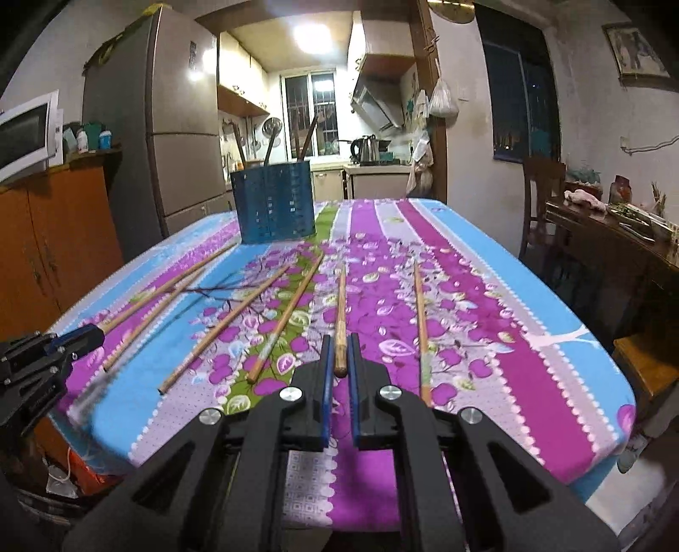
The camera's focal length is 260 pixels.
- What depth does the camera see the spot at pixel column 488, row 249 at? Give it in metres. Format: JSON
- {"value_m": 0.378}
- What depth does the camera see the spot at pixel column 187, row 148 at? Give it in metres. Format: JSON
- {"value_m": 0.940}
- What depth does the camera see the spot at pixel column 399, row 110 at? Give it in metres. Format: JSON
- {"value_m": 2.012}
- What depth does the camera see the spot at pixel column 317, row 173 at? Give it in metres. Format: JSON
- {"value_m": 3.072}
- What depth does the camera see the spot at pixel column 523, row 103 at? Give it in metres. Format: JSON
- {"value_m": 1.237}
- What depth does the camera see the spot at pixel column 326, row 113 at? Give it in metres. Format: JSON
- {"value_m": 3.206}
